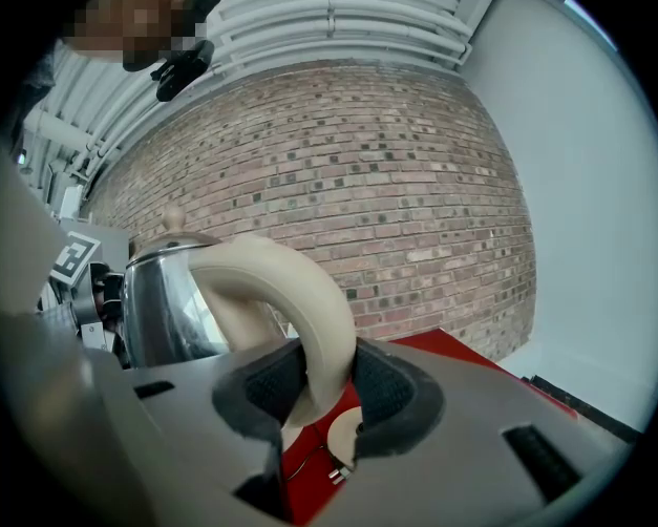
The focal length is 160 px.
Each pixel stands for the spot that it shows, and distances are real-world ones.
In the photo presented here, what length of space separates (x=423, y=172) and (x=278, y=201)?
669mm

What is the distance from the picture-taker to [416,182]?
0.614 meters

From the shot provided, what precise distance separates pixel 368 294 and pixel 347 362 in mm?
557

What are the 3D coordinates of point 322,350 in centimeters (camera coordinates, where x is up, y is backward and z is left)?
(-4.9, -8.3, 0.4)

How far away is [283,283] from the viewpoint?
7.8 centimetres

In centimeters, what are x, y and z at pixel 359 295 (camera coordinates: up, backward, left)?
(-12.8, -62.3, -12.2)

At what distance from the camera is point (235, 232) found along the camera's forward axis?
635 millimetres

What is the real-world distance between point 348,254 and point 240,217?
49.6 cm

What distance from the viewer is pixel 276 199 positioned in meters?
0.630

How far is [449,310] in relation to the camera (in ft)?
2.008

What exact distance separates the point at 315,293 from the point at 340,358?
0.043 meters

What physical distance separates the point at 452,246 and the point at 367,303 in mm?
470

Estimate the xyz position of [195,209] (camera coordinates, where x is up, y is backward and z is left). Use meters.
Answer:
(0.272, -0.641, 0.674)

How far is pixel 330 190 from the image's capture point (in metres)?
0.624

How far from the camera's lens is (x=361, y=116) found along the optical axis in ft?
2.028

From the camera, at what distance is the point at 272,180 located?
0.630m

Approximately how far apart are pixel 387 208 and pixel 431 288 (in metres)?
0.392

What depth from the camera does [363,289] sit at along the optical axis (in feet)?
2.042
